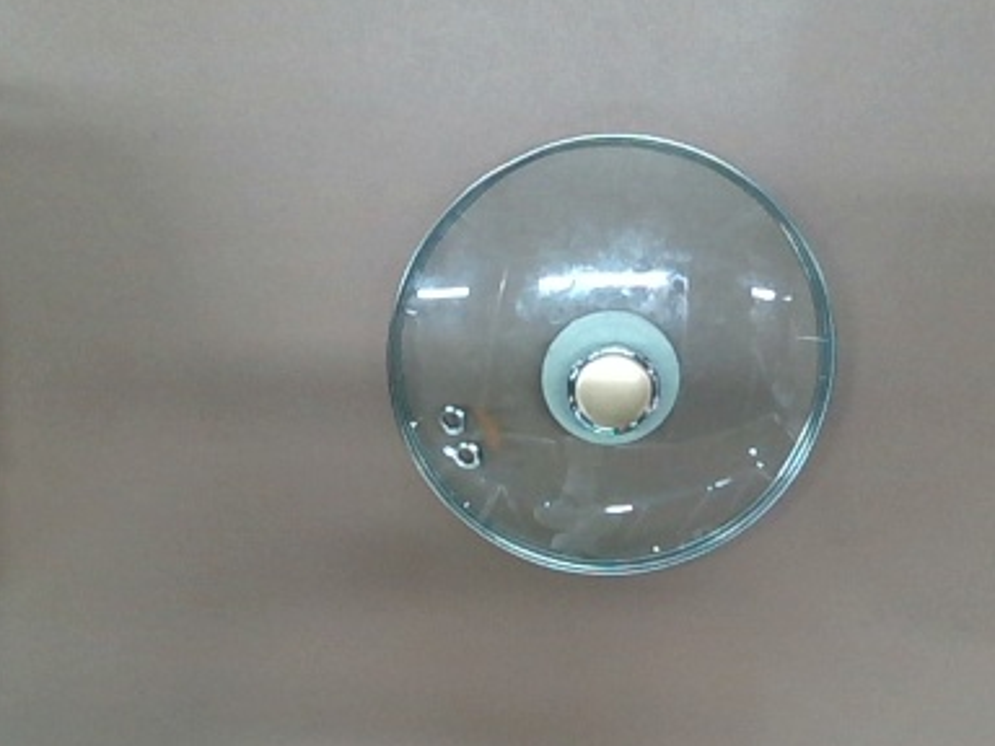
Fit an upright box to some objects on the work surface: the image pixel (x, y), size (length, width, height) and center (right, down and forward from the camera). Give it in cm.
round glass lid: [612, 353], [23.3, 23.1, 5.9], [6.2, 0.2, 51.8] cm

